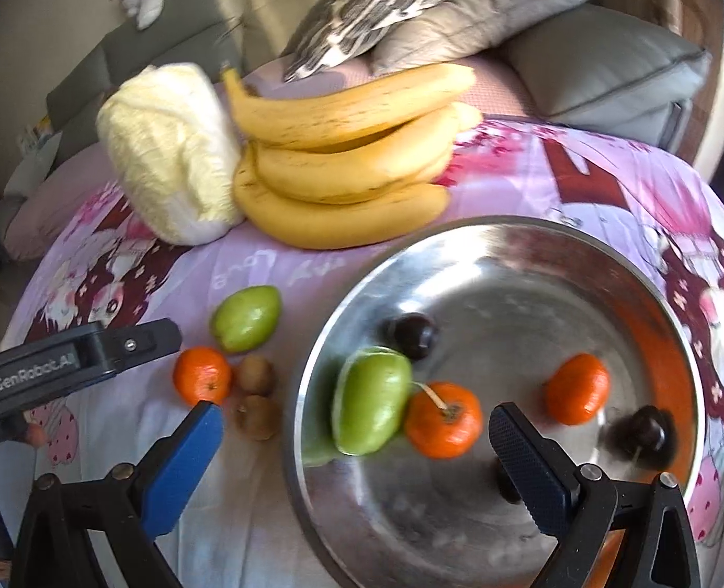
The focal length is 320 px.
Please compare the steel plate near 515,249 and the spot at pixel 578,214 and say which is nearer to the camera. The steel plate near 515,249
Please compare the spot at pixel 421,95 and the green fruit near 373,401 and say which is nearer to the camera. The green fruit near 373,401
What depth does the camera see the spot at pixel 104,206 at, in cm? 39.5 centimetres
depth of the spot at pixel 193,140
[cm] 17.4 centimetres
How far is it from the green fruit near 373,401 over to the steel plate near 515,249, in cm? 12.6 centimetres
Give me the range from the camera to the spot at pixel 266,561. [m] 0.121 metres
